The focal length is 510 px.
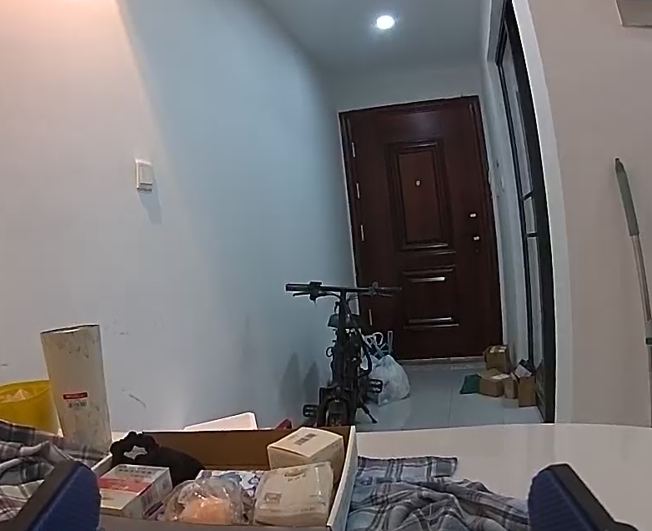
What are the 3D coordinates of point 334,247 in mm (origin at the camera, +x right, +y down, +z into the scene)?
(65, -134, 3835)

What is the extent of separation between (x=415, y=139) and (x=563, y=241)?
2.896m

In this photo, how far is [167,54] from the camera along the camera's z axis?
1706 mm

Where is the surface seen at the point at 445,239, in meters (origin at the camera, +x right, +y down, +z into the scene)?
(0.993, -0.227, 4.191)

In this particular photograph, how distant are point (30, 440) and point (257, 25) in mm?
2614

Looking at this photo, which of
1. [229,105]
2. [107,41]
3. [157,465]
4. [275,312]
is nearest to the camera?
[157,465]

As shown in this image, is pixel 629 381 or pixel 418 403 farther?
pixel 418 403

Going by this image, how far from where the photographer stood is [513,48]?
97.70 inches

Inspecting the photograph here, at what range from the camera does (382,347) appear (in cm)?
323.7

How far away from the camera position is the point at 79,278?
4.006 feet

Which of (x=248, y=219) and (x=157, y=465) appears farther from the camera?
(x=248, y=219)

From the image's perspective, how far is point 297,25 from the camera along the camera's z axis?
3097 millimetres

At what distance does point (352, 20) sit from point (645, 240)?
2423 millimetres

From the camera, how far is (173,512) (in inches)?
13.83

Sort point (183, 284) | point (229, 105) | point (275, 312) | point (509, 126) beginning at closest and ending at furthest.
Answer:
point (183, 284) < point (229, 105) < point (275, 312) < point (509, 126)

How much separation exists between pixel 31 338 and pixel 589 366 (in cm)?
154.8

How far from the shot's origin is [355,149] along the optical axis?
14.280 ft

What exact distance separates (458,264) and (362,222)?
2.912 feet

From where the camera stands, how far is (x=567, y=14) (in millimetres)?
1400

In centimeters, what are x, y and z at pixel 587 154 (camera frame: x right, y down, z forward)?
(80.0, -35.5, 140.9)

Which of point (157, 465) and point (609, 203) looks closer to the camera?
point (157, 465)

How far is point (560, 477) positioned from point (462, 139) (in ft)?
14.153

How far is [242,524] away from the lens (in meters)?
0.319
